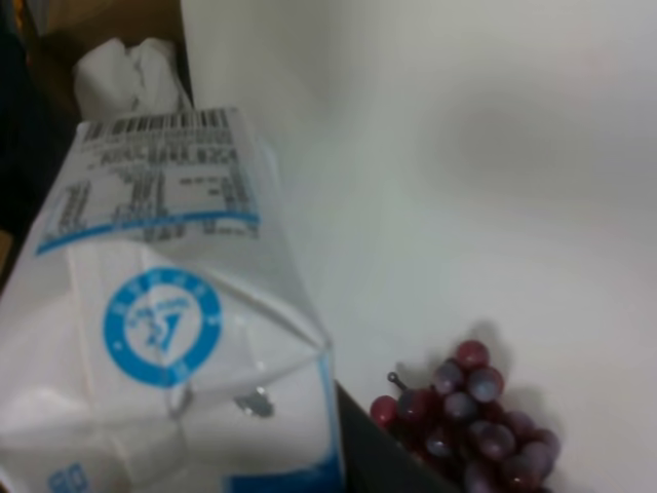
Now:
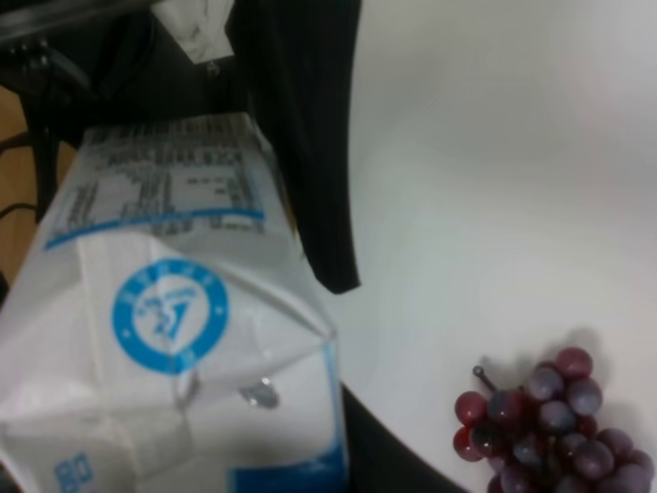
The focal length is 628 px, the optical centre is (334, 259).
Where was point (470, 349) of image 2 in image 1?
[386, 358]
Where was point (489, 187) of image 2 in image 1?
[382, 205]
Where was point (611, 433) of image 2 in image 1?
[512, 416]
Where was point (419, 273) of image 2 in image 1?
[332, 294]
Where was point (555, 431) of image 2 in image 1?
[461, 421]
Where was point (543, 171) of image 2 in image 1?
[427, 183]
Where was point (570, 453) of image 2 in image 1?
[475, 439]
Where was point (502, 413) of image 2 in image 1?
[410, 411]
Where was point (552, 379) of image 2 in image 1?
[452, 372]
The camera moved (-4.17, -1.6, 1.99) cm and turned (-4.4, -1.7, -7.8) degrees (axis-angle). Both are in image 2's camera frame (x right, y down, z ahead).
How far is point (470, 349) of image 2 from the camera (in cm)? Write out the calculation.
Match in image 1: (386, 358)
Lens distortion: small
With the camera's turn undone = (386, 358) rotated by (4.4, 1.7, 7.8) degrees = (394, 317)
Parallax in x = 394 − 470 = -76 px
Pixels from centre = 394 − 334 = 60 px
Depth = (focal length × move right − pixels from centre × move ahead) / parallax = (628 × (-4.17) − 60 × 1.99) / (-76) = (-2618.76 − 119.4) / (-76) = -2738.16 / (-76) = 36.0 cm
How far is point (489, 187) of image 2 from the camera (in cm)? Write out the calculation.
Match in image 1: (382, 205)
Lens distortion: small
With the camera's turn undone = (382, 205) rotated by (4.4, 1.7, 7.8) degrees = (412, 164)
Parallax in x = 412 − 489 = -77 px
Pixels from centre = 412 − 334 = 78 px
Depth = (focal length × move right − pixels from centre × move ahead) / parallax = (628 × (-4.17) − 78 × 1.99) / (-77) = (-2618.76 − 155.22) / (-77) = -2773.98 / (-77) = 36.0 cm
